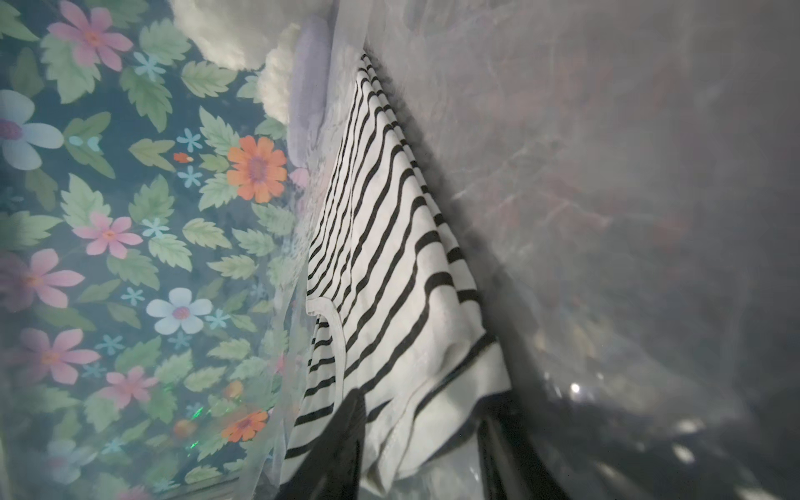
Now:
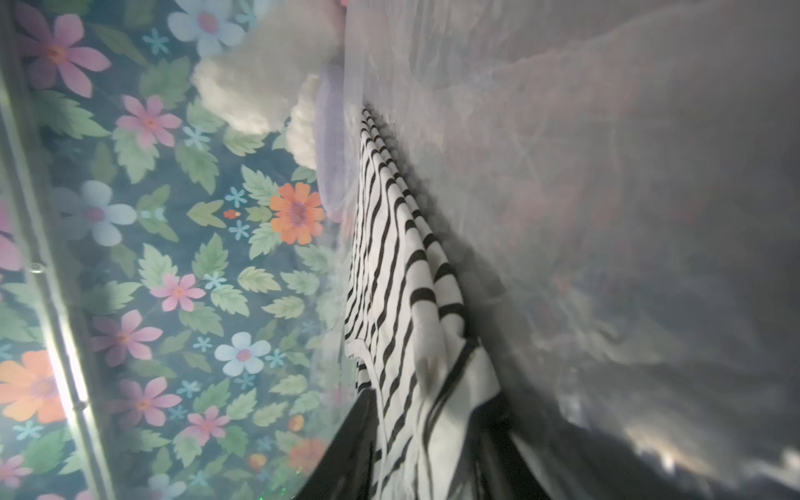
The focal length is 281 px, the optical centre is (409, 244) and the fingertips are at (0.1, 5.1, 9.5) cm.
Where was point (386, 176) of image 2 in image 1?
[383, 121]
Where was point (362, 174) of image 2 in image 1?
[350, 123]
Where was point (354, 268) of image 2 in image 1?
[326, 224]
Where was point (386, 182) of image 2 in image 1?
[383, 127]
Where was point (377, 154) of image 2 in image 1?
[375, 97]
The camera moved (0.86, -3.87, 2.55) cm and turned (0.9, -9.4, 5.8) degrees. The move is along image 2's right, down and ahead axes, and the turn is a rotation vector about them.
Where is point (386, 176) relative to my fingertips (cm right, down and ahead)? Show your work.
In image 1: (383, 121)
Lens distortion: small, but non-square pixels can throw off triangulation
Estimated depth ≈ 13.7 cm
Right of the camera ≈ -1.2 cm
Down from the camera ≈ -3.1 cm
Offset = (right, down, depth) - fingertips = (-1.2, -3.1, 13.7) - (0.1, 5.1, 9.5) = (-1.3, -8.2, 4.2) cm
Between the fingers? no
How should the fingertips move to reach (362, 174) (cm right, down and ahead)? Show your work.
In image 1: (350, 123)
Lens distortion: small, but non-square pixels can throw off triangulation
Estimated depth ≈ 19.1 cm
Right of the camera ≈ -3.2 cm
Down from the camera ≈ -4.4 cm
Offset = (right, down, depth) - fingertips = (-3.2, -4.4, 19.1) - (0.1, 5.1, 9.5) = (-3.3, -9.5, 9.6) cm
Between the fingers? no
